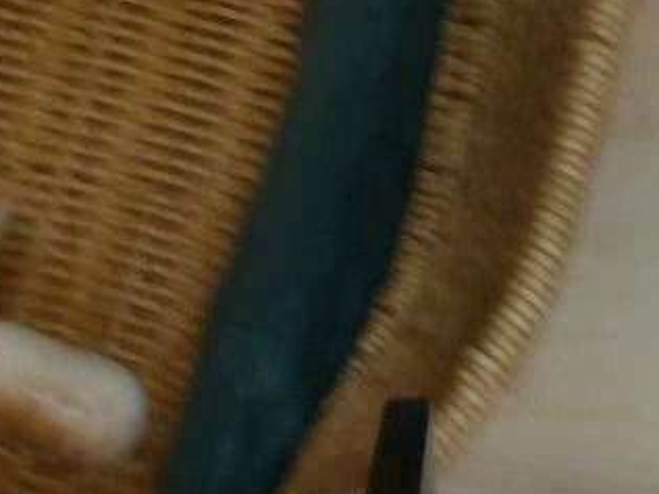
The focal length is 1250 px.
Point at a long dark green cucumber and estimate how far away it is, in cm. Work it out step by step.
Position in the image: (319, 237)
Edge pixels: (271, 157), (407, 195)
Span in the image = sqrt((407 - 271)^2 + (195 - 157)^2) = 141 px
Actual span: about 3.8 cm
Distance = focal length * actual span / span in the image = 1250 * 3.8 / 141 = 33.7 cm
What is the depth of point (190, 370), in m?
0.341
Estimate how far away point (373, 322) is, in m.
0.333
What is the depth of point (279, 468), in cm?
30.8
